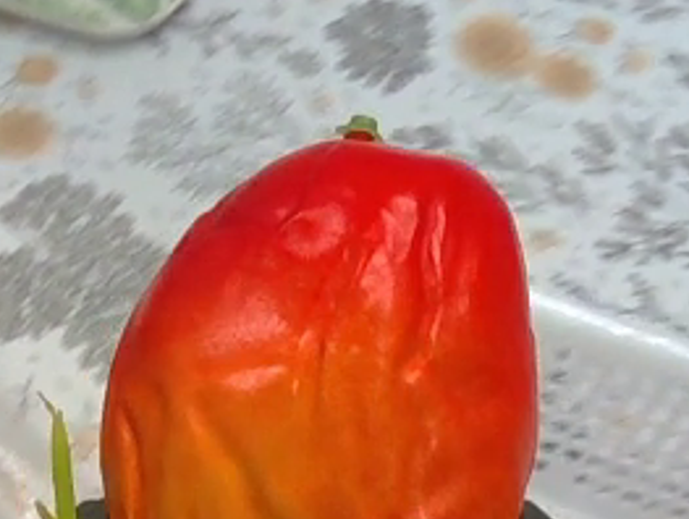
[request] How far is point 457,150 from where the picture was taken?
[reply] The camera is 53.2 cm from point 457,150.
[request] In the actual world, point 551,242 is how far from point 669,234?
[reply] Approximately 6.0 cm.
[request] Depth order question: does point 87,294 come after point 250,213 going away from the camera? Write 1 for yes and 0 for no.
[reply] 1
